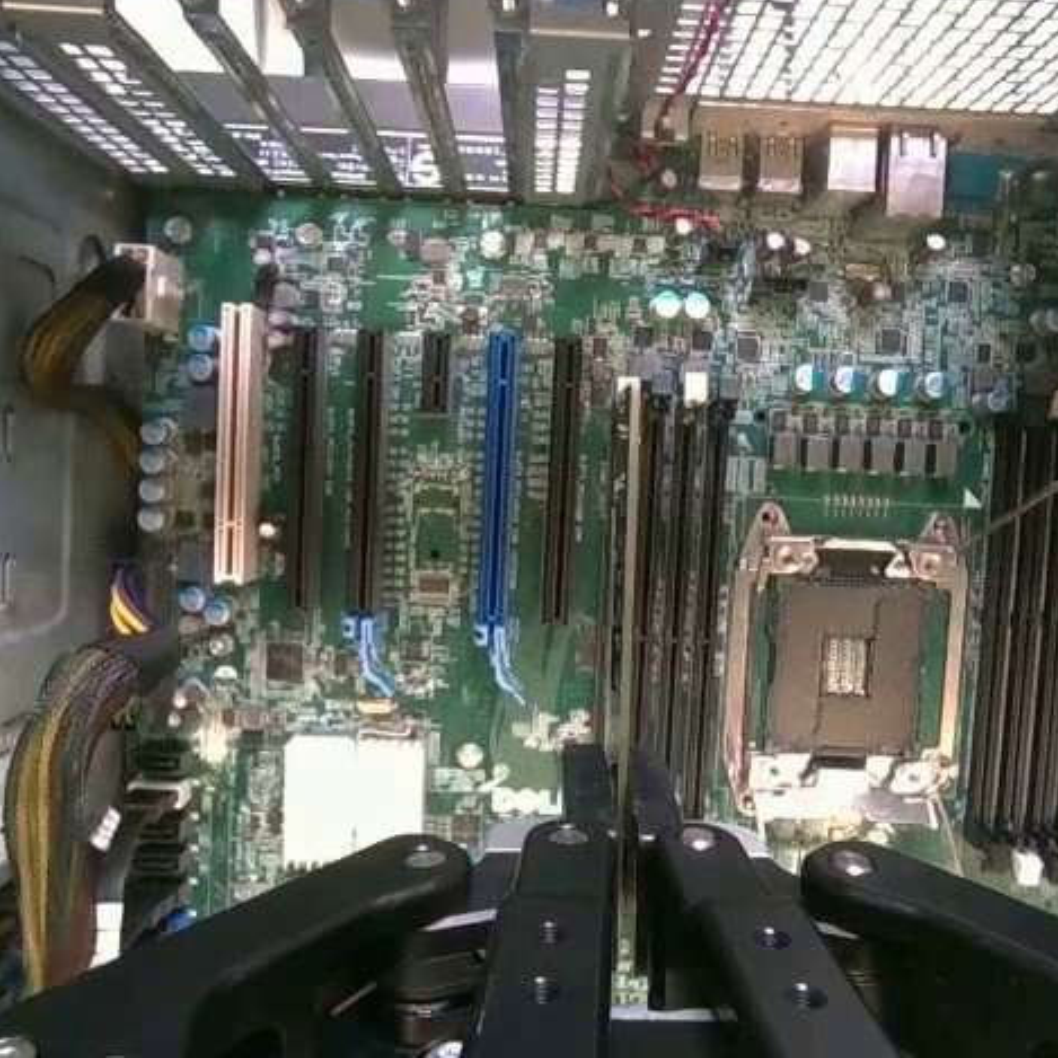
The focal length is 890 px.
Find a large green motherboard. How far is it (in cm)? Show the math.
Pixel: (817, 371)
Endpoints: (144, 554), (987, 512)
Size in pixels = sqrt((987 - 144)**2 + (554 - 512)**2) = 844 px
Real size ~ 27.1 cm
Depth = focal length * real size / size in pixels = 890 * 27.1 / 844 = 28.6 cm
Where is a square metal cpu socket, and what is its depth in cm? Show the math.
Pixel: (847, 635)
Endpoints: (839, 752), (853, 581)
Size in pixels = sqrt((853 - 839)**2 + (752 - 581)**2) = 172 px
Real size ~ 5.6 cm
Depth = focal length * real size / size in pixels = 890 * 5.6 / 172 = 29.0 cm
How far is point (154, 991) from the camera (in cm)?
7.8
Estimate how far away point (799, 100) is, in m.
0.240
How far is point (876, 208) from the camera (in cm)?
25.9
